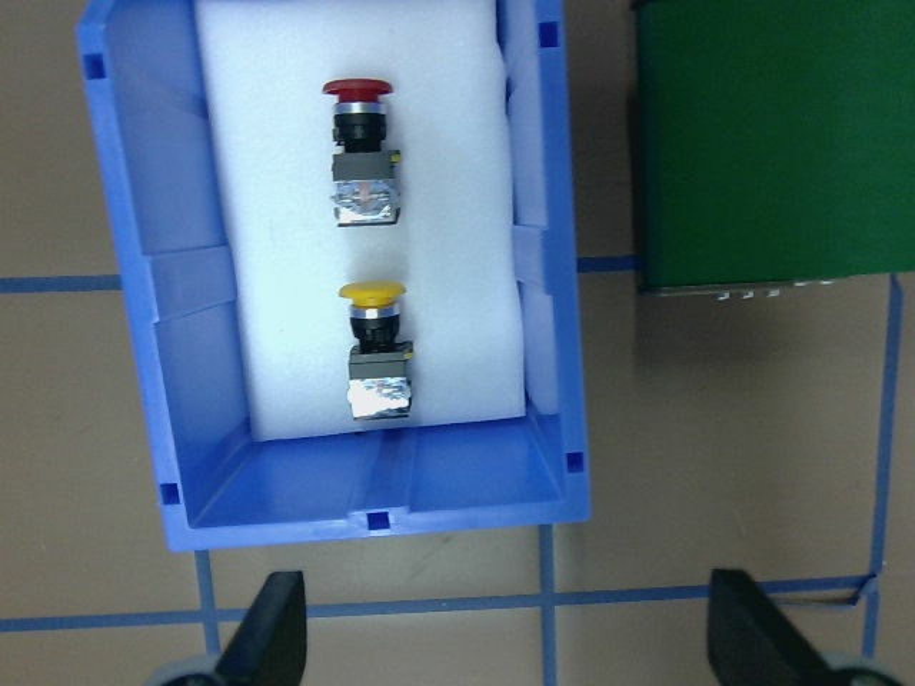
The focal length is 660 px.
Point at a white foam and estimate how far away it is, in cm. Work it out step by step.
Pixel: (272, 50)
Endpoints: (225, 220), (509, 195)
Span in the image = sqrt((509 - 225)^2 + (220 - 195)^2) = 285 px
Real span: about 16.8 cm
Depth = focal length * real span / span in the image = 660 * 16.8 / 285 = 38.9 cm
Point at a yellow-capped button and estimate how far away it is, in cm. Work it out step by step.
Pixel: (366, 293)
Endpoints: (342, 296), (405, 291)
Span in the image = sqrt((405 - 342)^2 + (296 - 291)^2) = 63 px
Real span: about 3.5 cm
Depth = focal length * real span / span in the image = 660 * 3.5 / 63 = 36.7 cm
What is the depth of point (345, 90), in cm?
35.2
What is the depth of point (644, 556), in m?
0.47
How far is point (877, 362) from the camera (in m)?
0.46
